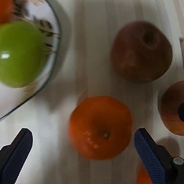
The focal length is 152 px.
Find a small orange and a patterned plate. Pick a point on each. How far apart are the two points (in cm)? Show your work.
Small orange: pixel (100, 126), depth ≈ 12.3 cm
Patterned plate: pixel (42, 78), depth ≈ 14.0 cm
Difference in the image plane ≈ 6.7 cm
Depth difference = 14.0 − 12.3 = 1.7 cm
Total distance = √(difference in the image plane² + depth difference²) = √(6.7² + 1.7²) = 6.9 cm
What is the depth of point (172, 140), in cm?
17.4
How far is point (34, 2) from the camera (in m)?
0.145
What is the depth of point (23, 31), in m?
0.109
